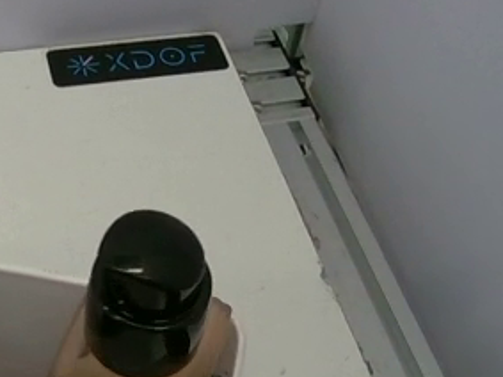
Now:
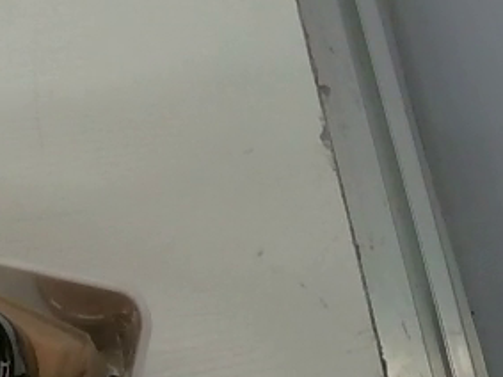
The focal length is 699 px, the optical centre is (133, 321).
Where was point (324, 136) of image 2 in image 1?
[323, 275]
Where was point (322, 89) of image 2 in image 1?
[315, 241]
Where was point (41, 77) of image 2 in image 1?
[74, 233]
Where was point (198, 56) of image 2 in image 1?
[208, 216]
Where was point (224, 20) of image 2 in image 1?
[227, 190]
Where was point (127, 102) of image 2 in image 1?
hidden
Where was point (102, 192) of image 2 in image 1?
hidden
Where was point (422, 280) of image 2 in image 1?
out of view
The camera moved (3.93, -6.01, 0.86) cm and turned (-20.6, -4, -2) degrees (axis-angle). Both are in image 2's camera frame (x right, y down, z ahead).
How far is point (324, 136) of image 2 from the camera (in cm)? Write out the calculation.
Match in image 1: (323, 275)
Lens distortion: small
With the camera's turn undone = (323, 275) rotated by (20.6, 4, 2) degrees = (404, 9)
Parallax in y = 9 - 136 = -127 px
Pixels from centre = 9 - 321 = -312 px
Depth = (focal length * move down - pixels from centre * move ahead) / parallax = (699 * (-6.01) - (-312) * 0.86) / (-127) = (-4200.99 - (-268.32)) / (-127) = -3932.67 / (-127) = 31.0 cm
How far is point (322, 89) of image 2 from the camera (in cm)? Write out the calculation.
Match in image 1: (315, 241)
Lens distortion: small
With the camera's turn undone = (315, 241) rotated by (20.6, 4, 2) degrees = (401, -34)
Parallax in y = -34 - 89 = -123 px
Pixels from centre = -34 - 321 = -355 px
Depth = (focal length * move down - pixels from centre * move ahead) / parallax = (699 * (-6.01) - (-355) * 0.86) / (-123) = (-4200.99 - (-305.3)) / (-123) = -3895.69 / (-123) = 31.7 cm
